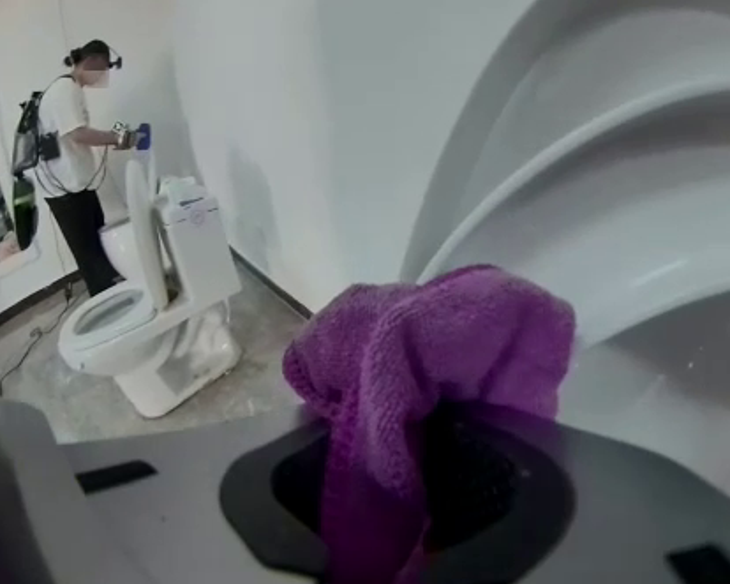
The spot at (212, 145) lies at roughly 1.378 metres from the camera.
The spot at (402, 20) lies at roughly 0.364 metres from the camera.
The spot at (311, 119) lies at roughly 0.682 metres from the camera.
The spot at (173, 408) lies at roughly 0.961 metres from the camera.
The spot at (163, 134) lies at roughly 1.812 metres from the camera.
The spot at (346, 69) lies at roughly 0.515 metres from the camera.
